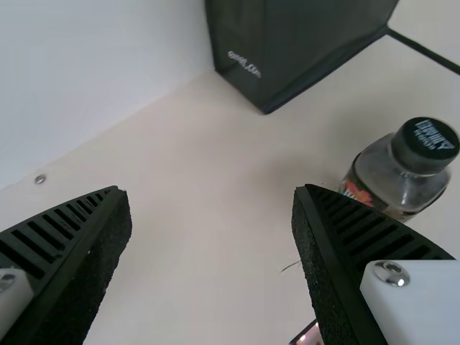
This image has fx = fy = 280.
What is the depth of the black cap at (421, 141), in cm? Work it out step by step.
Physical size ≈ 4.0 cm
Opposite edges: (403, 124), (446, 166)
Apparent size = sqrt((446 - 403)^2 + (166 - 124)^2) = 60 px
Depth = focal length * physical size / apparent size = 280 * 4.0 / 60 = 18.7 cm
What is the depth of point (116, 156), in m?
0.407
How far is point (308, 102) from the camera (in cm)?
42.9
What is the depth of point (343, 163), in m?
0.374
